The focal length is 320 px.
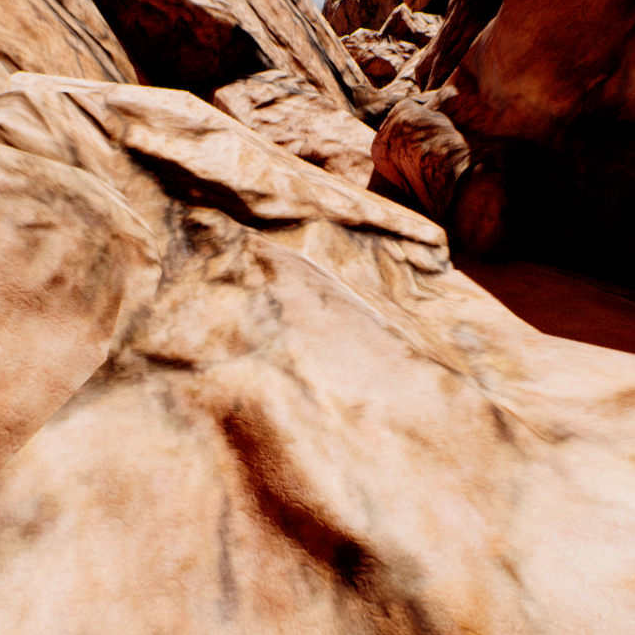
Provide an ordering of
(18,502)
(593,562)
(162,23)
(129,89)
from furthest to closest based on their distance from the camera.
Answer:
(162,23) → (129,89) → (18,502) → (593,562)

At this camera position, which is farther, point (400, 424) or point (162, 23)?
point (162, 23)

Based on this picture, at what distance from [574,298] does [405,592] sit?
407 centimetres

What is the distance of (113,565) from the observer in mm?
2037

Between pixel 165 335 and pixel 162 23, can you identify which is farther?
pixel 162 23

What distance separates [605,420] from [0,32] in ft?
41.2

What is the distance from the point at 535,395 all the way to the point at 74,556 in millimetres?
3792

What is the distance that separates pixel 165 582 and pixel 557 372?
12.1 ft

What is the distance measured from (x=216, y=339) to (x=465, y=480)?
2.81m

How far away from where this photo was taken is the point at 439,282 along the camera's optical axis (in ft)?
18.8

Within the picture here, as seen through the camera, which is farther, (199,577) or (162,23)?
(162,23)

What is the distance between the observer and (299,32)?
17389 millimetres

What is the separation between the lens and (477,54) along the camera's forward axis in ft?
25.3

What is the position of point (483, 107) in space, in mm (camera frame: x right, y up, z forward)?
(3883, 4913, 7475)

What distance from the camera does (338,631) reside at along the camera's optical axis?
5.97 ft

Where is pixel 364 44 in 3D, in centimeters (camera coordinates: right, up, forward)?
(454, 2634, 3081)

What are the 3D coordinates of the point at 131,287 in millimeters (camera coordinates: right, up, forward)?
(-2333, 378, 4012)

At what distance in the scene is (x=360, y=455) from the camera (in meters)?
2.55

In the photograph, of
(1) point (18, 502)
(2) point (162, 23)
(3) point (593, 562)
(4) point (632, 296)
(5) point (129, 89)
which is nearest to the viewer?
(3) point (593, 562)

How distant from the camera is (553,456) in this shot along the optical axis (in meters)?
2.40

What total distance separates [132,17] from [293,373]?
16.1 m

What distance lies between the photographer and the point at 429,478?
237cm

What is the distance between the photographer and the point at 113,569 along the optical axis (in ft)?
6.62
